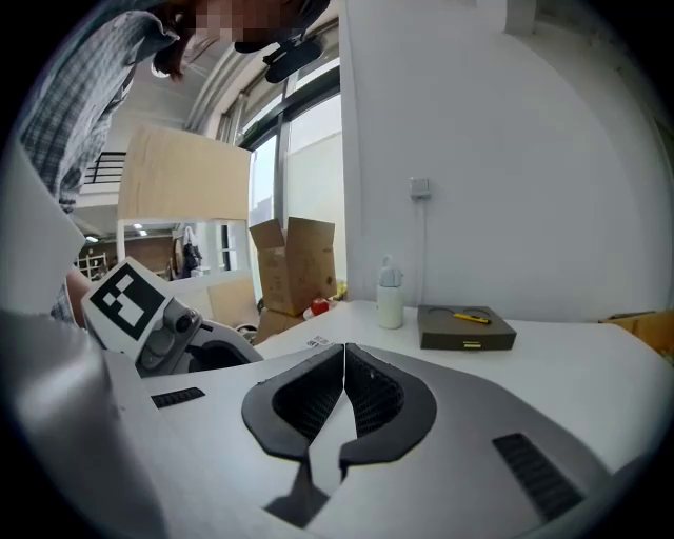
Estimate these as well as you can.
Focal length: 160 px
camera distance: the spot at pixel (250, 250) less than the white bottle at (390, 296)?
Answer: no
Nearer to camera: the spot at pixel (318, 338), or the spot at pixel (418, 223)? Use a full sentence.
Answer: Looking at the spot at pixel (318, 338) and the spot at pixel (418, 223), what sits nearer the lens is the spot at pixel (318, 338).
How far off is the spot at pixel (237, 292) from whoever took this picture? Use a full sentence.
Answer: Looking through the camera, the spot at pixel (237, 292) is about 46.9 inches away.
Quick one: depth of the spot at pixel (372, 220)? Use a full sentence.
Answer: The distance between the camera and the spot at pixel (372, 220) comes out to 28.8 inches.
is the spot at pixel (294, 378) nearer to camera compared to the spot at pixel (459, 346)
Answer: yes
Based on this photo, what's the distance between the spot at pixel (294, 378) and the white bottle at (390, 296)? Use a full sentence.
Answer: The distance of the spot at pixel (294, 378) from the white bottle at (390, 296) is about 16.2 inches.
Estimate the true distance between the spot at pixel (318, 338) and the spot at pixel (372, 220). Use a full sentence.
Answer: Measured in 3D, the distance from the spot at pixel (318, 338) to the spot at pixel (372, 220) is 22.2 inches.
